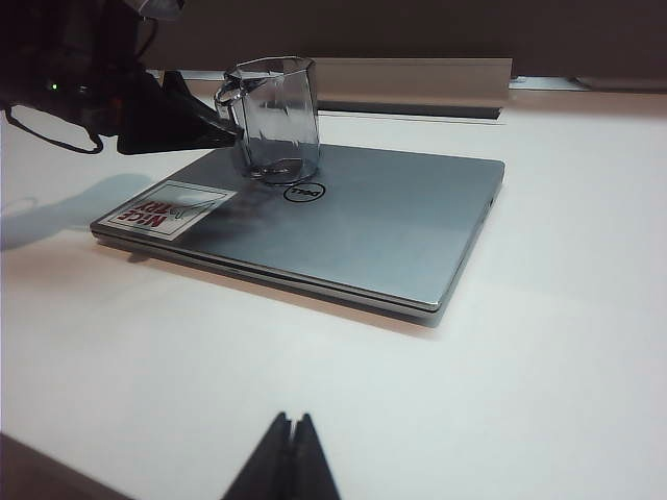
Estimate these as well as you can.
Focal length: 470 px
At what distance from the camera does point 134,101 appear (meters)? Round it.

Roughly 0.36 m from the viewpoint.

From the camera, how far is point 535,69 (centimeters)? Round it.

68 cm or so.

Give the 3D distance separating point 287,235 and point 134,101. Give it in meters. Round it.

They're about 0.15 m apart.

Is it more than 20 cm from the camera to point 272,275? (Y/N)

Y.

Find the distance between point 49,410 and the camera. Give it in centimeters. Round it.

28 cm from the camera.

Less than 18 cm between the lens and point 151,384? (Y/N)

N.

